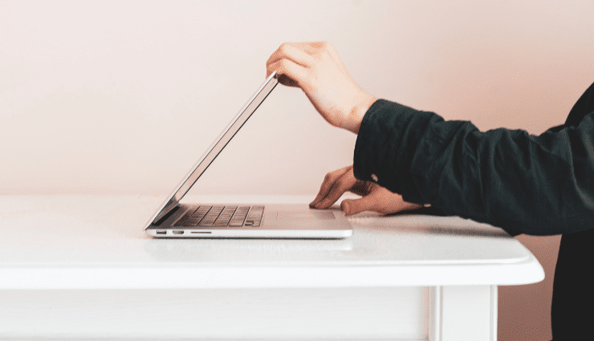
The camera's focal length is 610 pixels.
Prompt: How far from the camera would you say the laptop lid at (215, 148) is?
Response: 64.1 cm.

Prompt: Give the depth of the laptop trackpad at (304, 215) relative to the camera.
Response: 74.0 cm.

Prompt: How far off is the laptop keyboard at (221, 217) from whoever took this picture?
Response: 70.9 cm.

